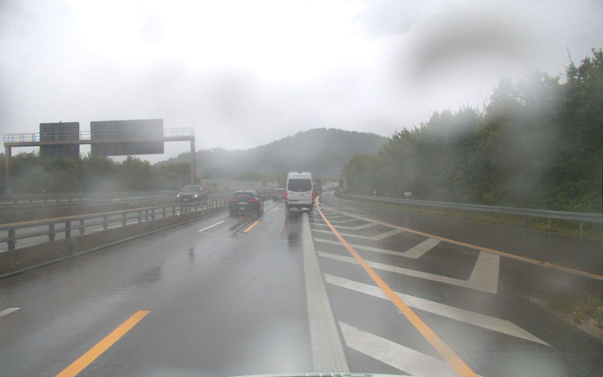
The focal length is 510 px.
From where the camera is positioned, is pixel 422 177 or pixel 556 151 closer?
pixel 556 151

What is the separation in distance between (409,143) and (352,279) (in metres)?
40.5

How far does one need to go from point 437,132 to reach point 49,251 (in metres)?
37.3

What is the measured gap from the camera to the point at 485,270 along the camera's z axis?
1003 centimetres

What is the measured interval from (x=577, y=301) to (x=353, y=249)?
693 centimetres

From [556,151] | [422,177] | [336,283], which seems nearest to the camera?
[336,283]

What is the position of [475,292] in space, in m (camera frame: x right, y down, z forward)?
(2.62, 1.58, 7.88)

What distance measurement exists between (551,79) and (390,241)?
17201mm

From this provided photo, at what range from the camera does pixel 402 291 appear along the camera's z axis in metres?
7.66

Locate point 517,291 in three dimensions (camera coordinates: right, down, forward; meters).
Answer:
(3.29, 1.58, 7.92)

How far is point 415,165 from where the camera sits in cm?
4877

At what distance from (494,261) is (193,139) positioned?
55784mm

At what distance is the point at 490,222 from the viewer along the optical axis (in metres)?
25.7

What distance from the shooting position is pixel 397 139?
5535 cm

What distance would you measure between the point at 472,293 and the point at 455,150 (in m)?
34.3

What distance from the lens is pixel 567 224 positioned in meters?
24.3

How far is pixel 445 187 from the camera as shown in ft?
134

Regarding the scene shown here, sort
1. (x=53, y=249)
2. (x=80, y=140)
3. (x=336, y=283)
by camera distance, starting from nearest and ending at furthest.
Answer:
(x=336, y=283) < (x=53, y=249) < (x=80, y=140)

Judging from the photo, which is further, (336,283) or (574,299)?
(336,283)

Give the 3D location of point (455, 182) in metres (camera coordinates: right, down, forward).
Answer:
(10.71, -0.24, 36.46)

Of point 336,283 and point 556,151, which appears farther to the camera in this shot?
point 556,151

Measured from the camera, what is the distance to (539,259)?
11.6 metres

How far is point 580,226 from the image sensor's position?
23.4 m
